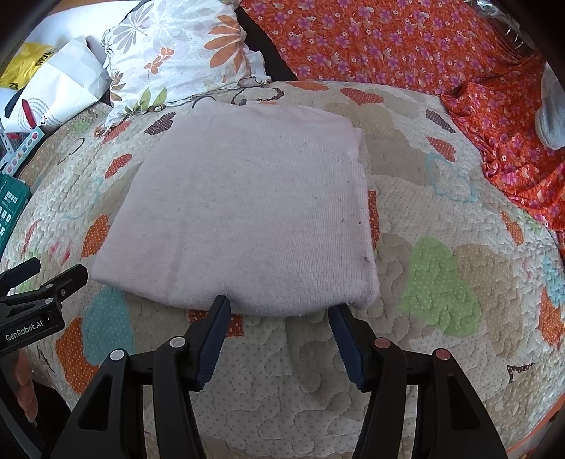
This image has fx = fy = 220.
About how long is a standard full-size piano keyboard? About 1.2 metres
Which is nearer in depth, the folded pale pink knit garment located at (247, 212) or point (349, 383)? point (349, 383)
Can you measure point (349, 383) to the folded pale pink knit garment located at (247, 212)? 134 millimetres
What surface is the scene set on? A bed with a patterned quilted cover
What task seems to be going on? Folding a piece of cloth
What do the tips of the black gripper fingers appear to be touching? They appear to be touching the near edge of a pale pinkish cloth.
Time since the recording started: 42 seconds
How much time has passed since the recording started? 42 seconds have passed since the recording started.
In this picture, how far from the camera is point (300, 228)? 137 millimetres
